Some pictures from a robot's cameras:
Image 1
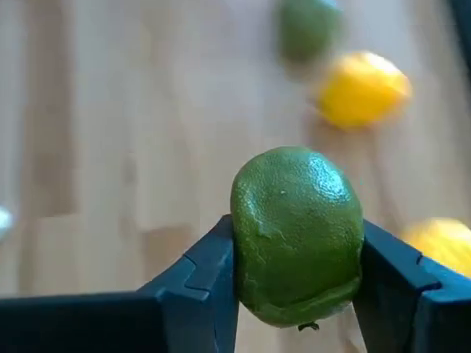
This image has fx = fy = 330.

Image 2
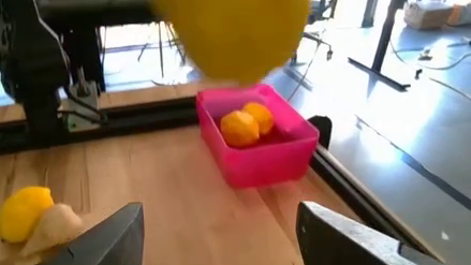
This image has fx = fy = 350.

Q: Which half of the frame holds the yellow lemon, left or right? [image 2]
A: Left.
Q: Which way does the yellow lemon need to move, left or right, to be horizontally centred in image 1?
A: Left.
